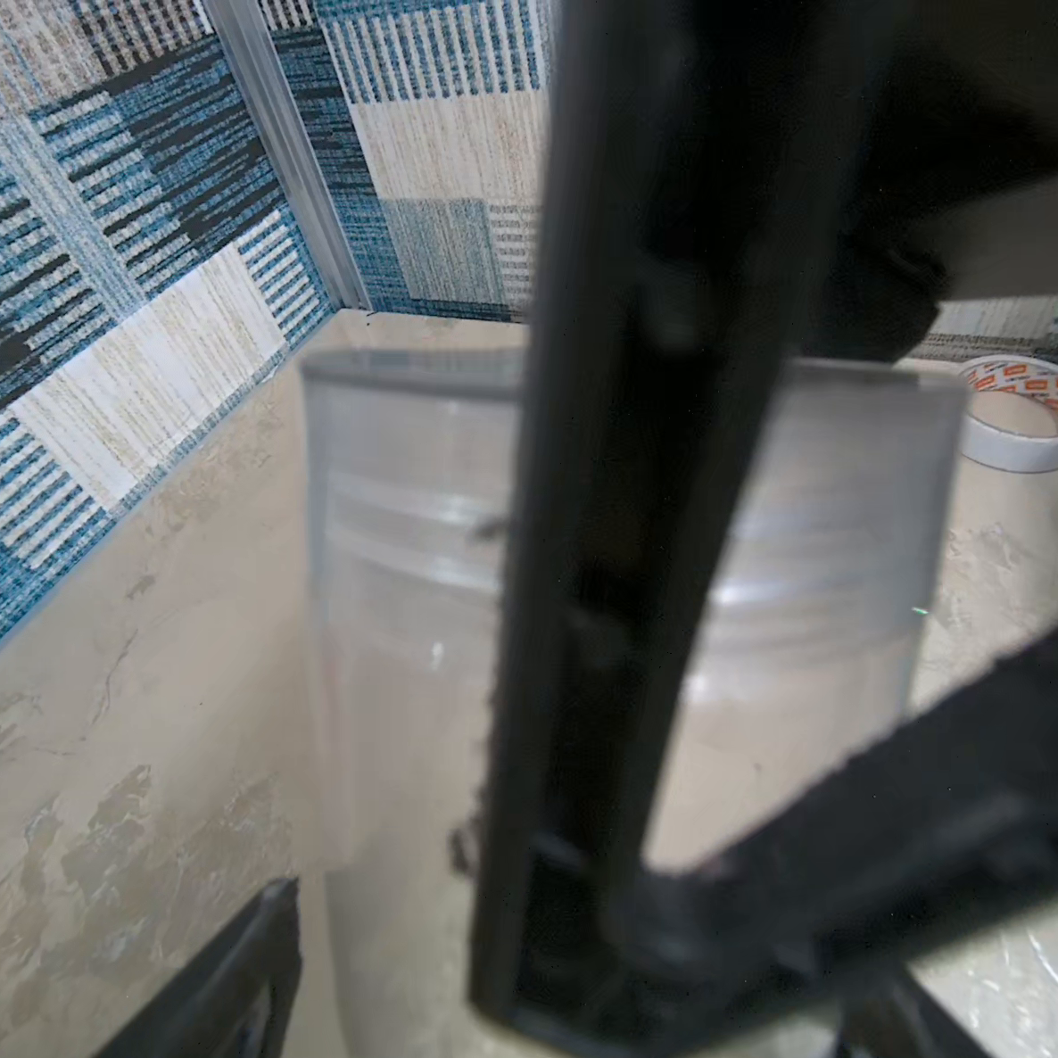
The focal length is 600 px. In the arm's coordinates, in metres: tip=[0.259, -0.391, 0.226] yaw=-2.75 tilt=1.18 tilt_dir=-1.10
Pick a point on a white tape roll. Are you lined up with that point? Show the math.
White tape roll: pixel (1010, 451)
Spot straight below the gripper: (642, 984)
Error right in the picture ≈ 0.254 m
Error up in the picture ≈ 0.249 m
Picture right, in the arm's axes = (cos(yaw), sin(yaw)) = (cos(-2.75), sin(-2.75)) = (-0.924, -0.382)
Picture up, in the arm's axes = (-sin(yaw), cos(yaw)) = (0.382, -0.924)
Move = error right * picture right + error up * picture up = 0.254 * (-0.924, -0.382) + 0.249 * (0.382, -0.924) = (-0.140, -0.327) m
New position = tip + move = (0.259, -0.391) + (-0.140, -0.327) = (0.119, -0.718) m
Length of the move = sqrt((-0.140)^2 + (-0.327)^2) = 0.356 m
Lined up (within 0.02 m)? 0.356 >= 0.02, so no
